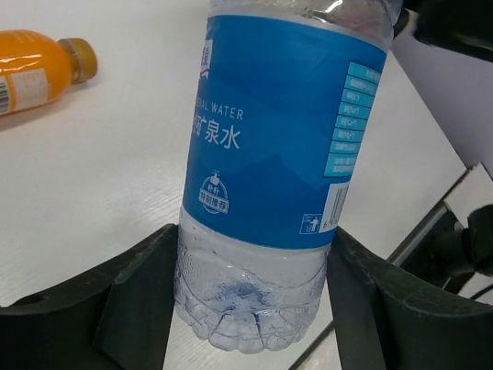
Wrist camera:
What's the range from the camera to the bottle near (275, 146)? (Unit: centimetres) A rough figure will do. Answer: 10
the point at (128, 215) further from lens than the point at (450, 241)
Write 1 for yes and 0 for no. Answer: 0
From this vantage point, how far off is the point at (243, 215)? (Unit: centimetres) A rough figure will do. Answer: 11
